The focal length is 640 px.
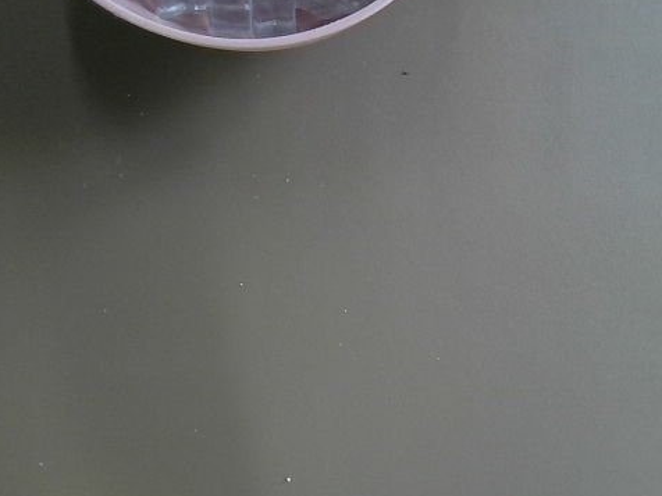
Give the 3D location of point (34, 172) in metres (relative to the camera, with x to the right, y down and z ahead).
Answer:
(-0.159, -0.040, 0.352)

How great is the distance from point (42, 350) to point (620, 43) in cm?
36.1

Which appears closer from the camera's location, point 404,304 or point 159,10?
point 159,10

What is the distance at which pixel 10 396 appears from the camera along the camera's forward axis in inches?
14.24

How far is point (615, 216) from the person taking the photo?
0.359 metres

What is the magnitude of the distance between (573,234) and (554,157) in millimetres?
45

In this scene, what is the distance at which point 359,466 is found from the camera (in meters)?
0.369

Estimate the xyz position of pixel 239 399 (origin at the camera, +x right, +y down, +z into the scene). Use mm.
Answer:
(-52, 86, 364)

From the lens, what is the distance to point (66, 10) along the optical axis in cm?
34.6

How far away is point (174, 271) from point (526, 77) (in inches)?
8.70

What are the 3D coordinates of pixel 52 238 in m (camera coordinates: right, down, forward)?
(-0.151, -0.005, 0.355)

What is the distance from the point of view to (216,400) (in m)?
0.364

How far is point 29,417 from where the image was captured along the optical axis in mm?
363

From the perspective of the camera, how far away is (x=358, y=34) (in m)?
0.349

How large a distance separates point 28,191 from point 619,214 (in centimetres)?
32.6

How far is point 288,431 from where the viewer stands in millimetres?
366

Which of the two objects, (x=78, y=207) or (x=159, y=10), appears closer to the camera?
(x=159, y=10)

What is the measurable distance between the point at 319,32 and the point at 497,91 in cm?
13.9

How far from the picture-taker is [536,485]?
371 mm

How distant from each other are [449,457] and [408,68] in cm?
22.2
